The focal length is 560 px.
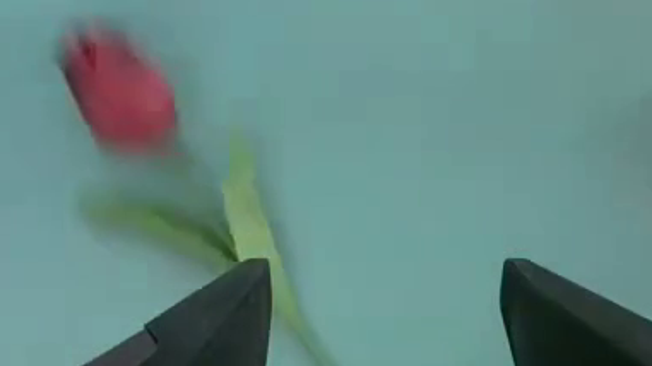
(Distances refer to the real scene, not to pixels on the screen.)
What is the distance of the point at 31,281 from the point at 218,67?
0.123 metres

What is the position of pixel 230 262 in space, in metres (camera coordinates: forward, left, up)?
(0.254, 0.044, -0.036)

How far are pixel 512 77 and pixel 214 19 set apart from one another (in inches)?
5.48

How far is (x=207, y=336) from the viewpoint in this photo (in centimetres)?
7.1

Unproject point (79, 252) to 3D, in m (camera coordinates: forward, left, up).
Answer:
(0.243, 0.107, -0.030)

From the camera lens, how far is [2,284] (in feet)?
0.787

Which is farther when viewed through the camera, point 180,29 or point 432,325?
point 432,325

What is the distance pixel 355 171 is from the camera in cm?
25.8

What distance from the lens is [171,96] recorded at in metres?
0.220

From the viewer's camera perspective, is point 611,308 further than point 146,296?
No

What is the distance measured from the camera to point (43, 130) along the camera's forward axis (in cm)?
22.9

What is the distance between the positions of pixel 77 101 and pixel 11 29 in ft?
0.136

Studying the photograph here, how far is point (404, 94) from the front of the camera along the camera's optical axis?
0.254 meters

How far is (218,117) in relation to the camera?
24.1cm

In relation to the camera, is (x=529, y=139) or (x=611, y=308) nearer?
(x=611, y=308)

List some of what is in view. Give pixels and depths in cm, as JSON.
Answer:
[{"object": "red-pink tulip", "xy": [117, 88], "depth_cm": 21.2}]

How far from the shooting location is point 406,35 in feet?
0.813

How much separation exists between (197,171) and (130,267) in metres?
0.053
